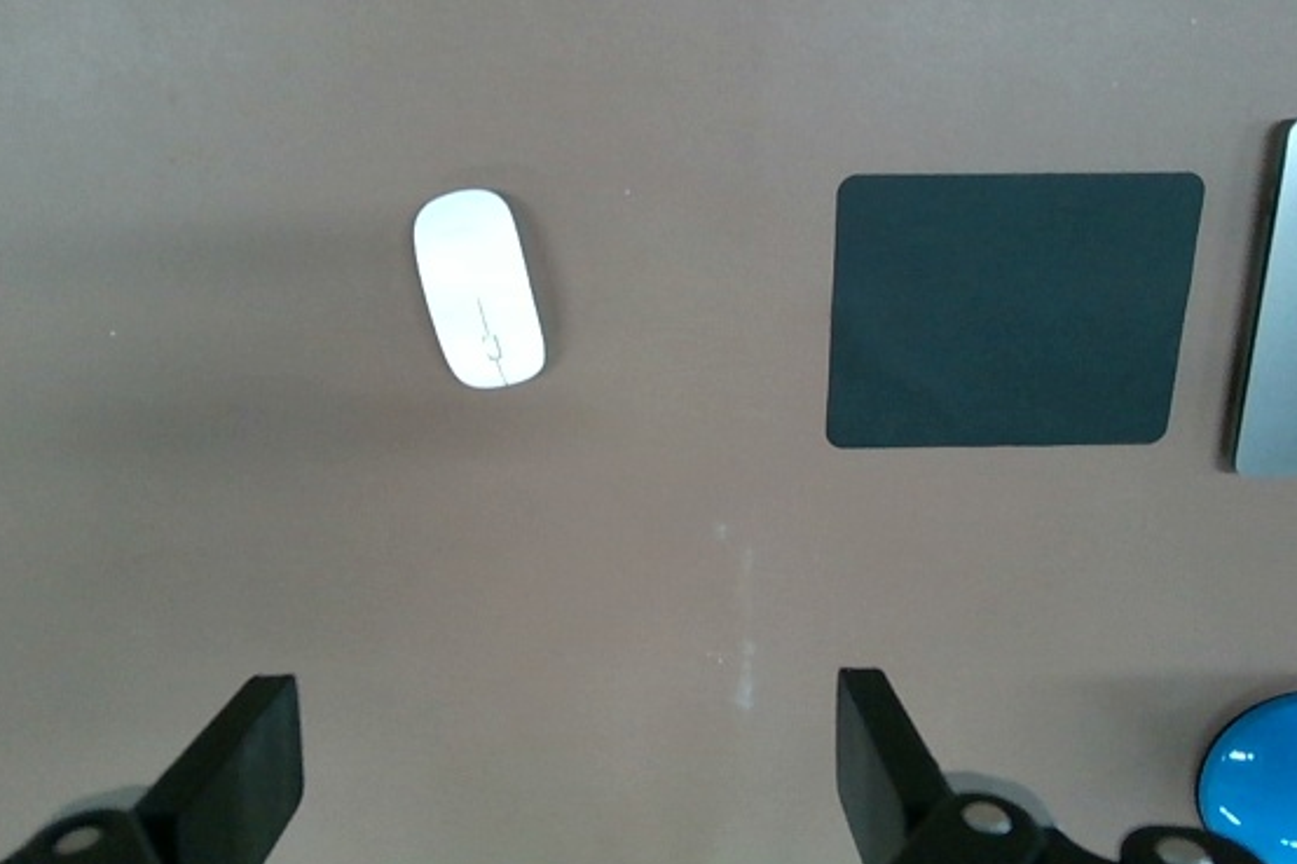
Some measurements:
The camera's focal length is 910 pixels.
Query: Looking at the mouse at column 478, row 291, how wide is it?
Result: The mouse at column 478, row 291: about 0.057 m.
